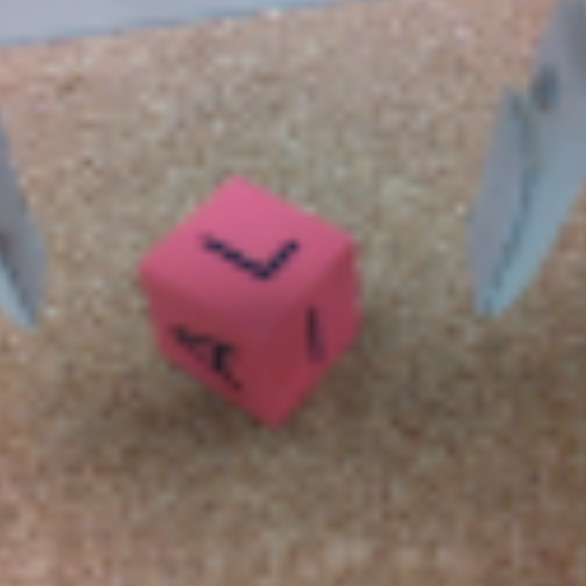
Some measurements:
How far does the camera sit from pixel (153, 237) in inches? Around 10.1 in
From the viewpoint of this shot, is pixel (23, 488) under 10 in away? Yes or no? Yes
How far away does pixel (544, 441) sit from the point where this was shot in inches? Around 8.3 in
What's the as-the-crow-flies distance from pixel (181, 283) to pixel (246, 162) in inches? Around 3.1 in
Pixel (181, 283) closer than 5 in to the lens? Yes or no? No
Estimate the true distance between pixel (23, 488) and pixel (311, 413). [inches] Around 2.6 in
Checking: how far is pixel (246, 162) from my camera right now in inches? Around 10.6 in
